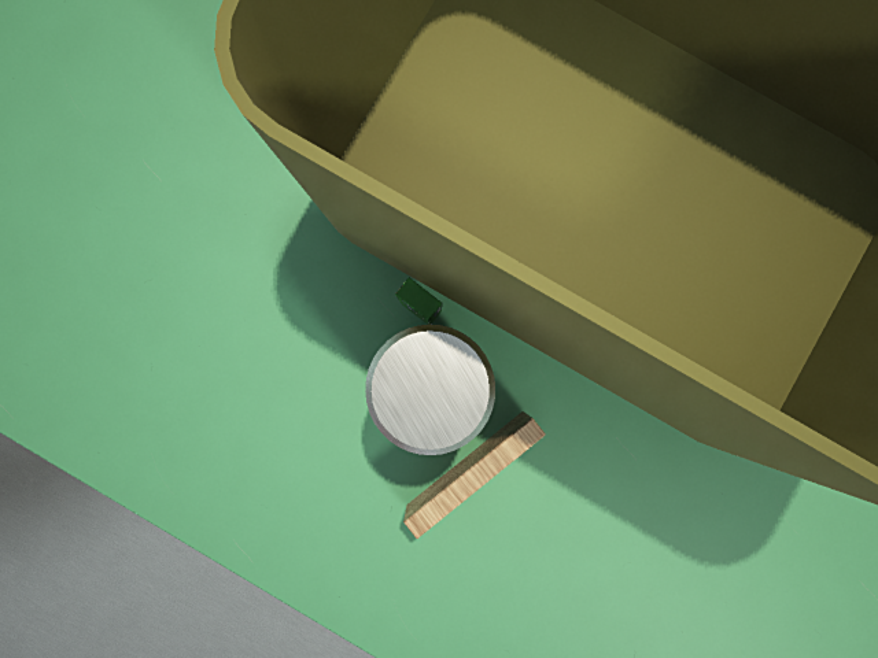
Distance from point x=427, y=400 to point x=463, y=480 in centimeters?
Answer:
9.8
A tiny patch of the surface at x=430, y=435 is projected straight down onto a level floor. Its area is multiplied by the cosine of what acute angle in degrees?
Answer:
0
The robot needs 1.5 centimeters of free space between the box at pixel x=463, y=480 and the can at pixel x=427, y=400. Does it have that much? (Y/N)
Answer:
Y.
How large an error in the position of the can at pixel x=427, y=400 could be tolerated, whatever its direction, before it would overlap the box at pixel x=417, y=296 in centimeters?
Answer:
0.4
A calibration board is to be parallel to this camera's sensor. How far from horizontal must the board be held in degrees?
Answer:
3
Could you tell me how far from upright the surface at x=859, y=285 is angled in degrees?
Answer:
0
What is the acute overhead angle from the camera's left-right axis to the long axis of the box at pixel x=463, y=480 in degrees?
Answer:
38
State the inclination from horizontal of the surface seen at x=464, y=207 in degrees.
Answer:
0
